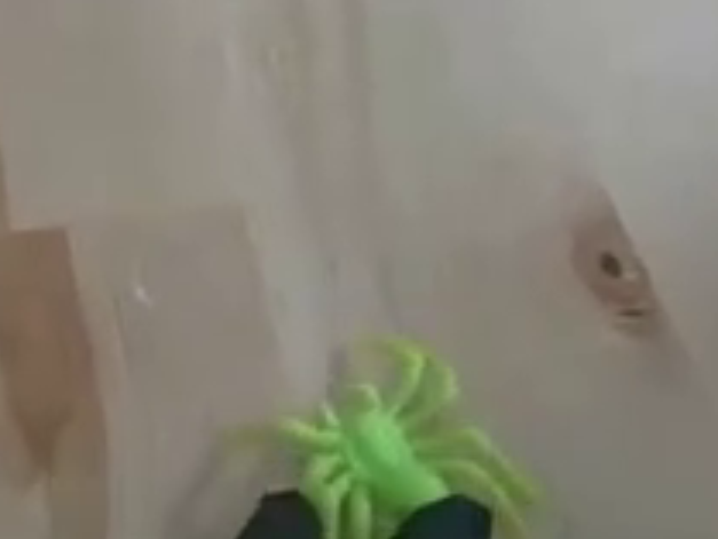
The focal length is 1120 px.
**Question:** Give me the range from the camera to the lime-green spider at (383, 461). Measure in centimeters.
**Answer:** 11.4 cm.

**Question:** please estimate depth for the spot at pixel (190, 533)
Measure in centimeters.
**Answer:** 11.0 cm.

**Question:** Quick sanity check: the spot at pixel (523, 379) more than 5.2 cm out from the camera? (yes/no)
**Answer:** Yes.

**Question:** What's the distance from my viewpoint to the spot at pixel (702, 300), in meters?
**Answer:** 0.133 m.

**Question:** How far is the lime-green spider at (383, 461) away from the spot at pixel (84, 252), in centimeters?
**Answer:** 4.3 cm.

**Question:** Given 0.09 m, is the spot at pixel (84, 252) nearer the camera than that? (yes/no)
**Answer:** No.

